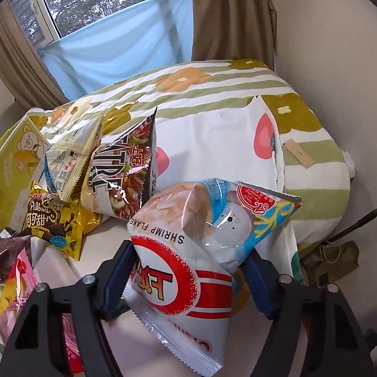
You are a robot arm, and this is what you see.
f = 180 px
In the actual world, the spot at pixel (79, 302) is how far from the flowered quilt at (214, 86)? 30.7 inches
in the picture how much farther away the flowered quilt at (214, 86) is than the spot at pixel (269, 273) 22.9 inches
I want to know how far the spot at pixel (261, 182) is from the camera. 6.6 inches
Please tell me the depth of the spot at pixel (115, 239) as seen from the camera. 6.5 inches
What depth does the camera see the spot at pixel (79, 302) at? 2.0 inches
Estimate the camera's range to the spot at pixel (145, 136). 5.9 inches
